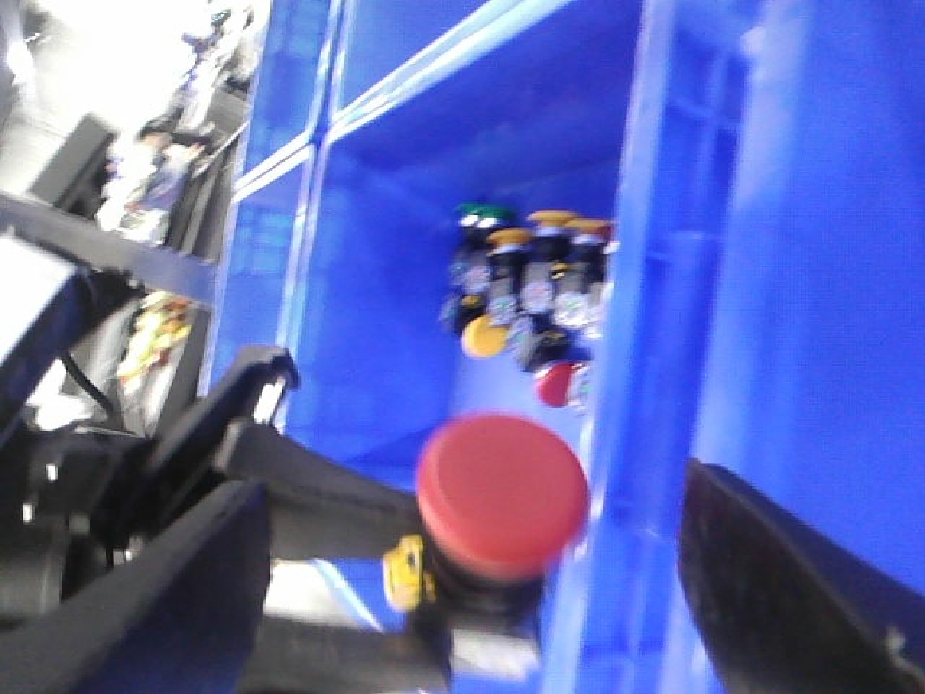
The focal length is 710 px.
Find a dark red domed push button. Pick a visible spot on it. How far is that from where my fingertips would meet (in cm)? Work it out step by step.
Where the fingertips would meet: at (472, 524), depth: about 11.7 cm
Dark red domed push button: at (502, 487), depth: about 14.2 cm
Ahead = object depth - fingertip depth = 14.2 - 11.7 = 2.5 cm
Right of the fingertips: about 0.6 cm
Down from the fingertips: about 0.0 cm
Straight-line distance = sqrt(ahead^2 + right^2 + down^2) = sqrt(2.5^2 + 0.6^2 + 0.0^2) = 2.6 cm
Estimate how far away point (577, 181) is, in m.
0.498
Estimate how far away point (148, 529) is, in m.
0.184
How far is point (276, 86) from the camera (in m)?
0.930
